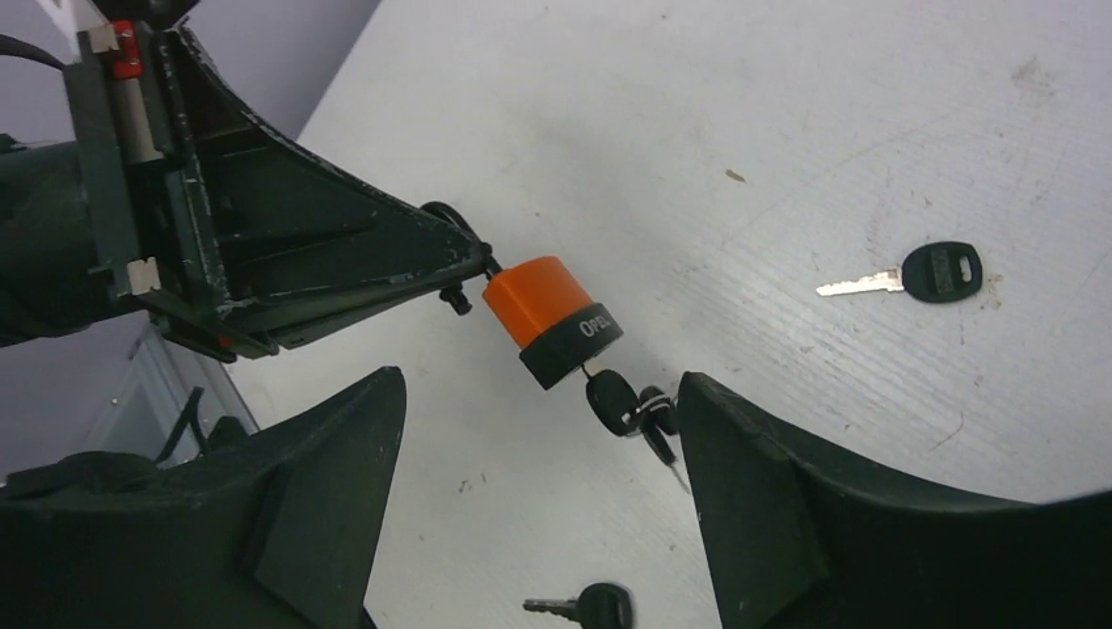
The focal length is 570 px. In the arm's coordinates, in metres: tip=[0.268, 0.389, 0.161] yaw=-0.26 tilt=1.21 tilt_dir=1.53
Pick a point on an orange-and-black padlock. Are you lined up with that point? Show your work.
Orange-and-black padlock: pixel (561, 326)
Going straight down, the gripper lands at: (707, 427)
Offset right in the picture ≈ -0.012 m
Offset up in the picture ≈ 0.024 m
Picture right, in the arm's axes = (cos(yaw), sin(yaw)) = (cos(-0.26), sin(-0.26)) = (0.966, -0.257)
Picture up, in the arm's axes = (-sin(yaw), cos(yaw)) = (0.257, 0.966)
Move = offset right · picture right + offset up · picture up = -0.012 · (0.966, -0.257) + 0.024 · (0.257, 0.966) = (-0.005, 0.026) m
Goal = tip + move = (0.268, 0.389) + (-0.005, 0.026) = (0.263, 0.415) m
Distance to move = √((-0.005)² + 0.026²) = 0.026 m
Lined up (within 0.02 m)? 0.026 ≥ 0.02, so no
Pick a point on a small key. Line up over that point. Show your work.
Small key: pixel (939, 274)
Going straight down, the gripper lands at: (707, 427)
Offset right in the picture ≈ 0.106 m
Offset up in the picture ≈ 0.058 m
Picture right, in the arm's axes = (cos(yaw), sin(yaw)) = (cos(-0.26), sin(-0.26)) = (0.966, -0.257)
Picture up, in the arm's axes = (-sin(yaw), cos(yaw)) = (0.257, 0.966)
Move = offset right · picture right + offset up · picture up = 0.106 · (0.966, -0.257) + 0.058 · (0.257, 0.966) = (0.117, 0.029) m
Goal = tip + move = (0.268, 0.389) + (0.117, 0.029) = (0.385, 0.418) m
Distance to move = √(0.117² + 0.029²) = 0.121 m
Lined up already (within 0.02 m)? 0.121 ≥ 0.02, so no
